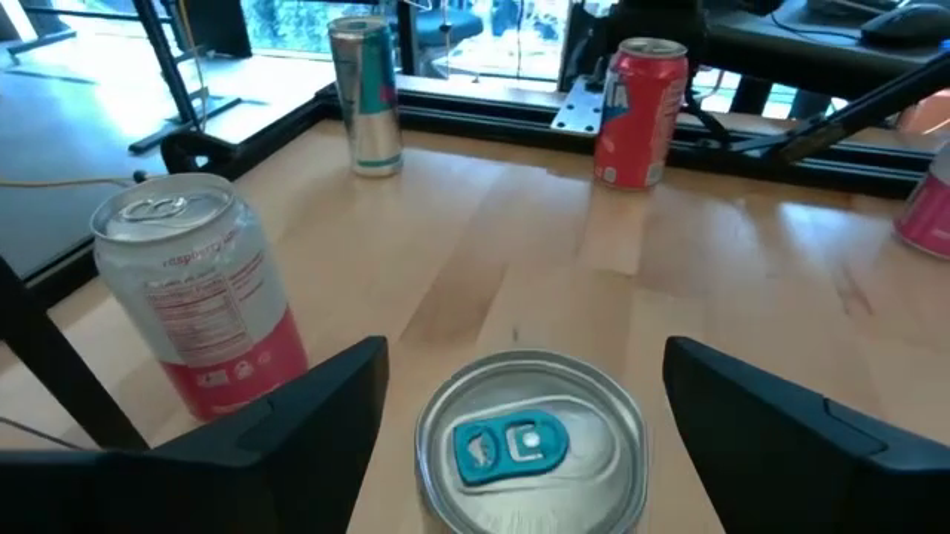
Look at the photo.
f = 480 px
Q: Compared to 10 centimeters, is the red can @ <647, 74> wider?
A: no
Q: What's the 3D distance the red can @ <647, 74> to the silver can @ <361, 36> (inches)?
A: 9.2 inches
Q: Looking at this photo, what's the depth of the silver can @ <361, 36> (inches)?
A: 15.4 inches
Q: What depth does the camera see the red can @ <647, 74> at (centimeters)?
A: 37.9 centimeters
